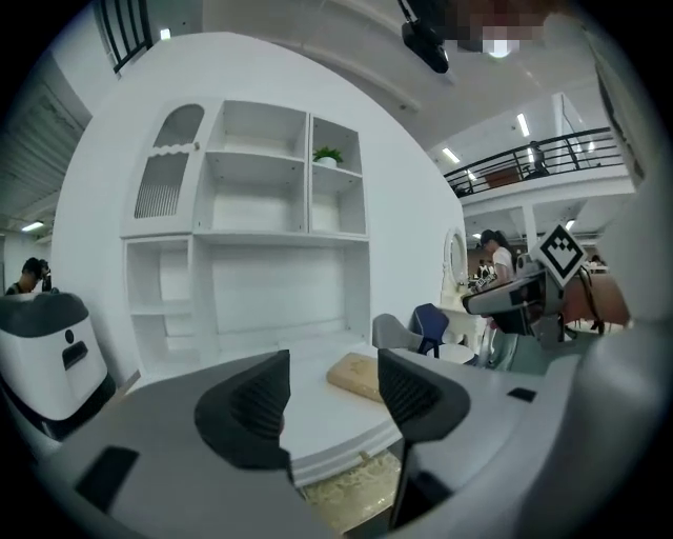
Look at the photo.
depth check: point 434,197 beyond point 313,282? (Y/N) Y
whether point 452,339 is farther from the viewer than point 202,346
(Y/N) Y
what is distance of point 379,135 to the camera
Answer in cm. Around 113.0 cm.
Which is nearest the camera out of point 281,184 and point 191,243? Point 191,243 sits closer.
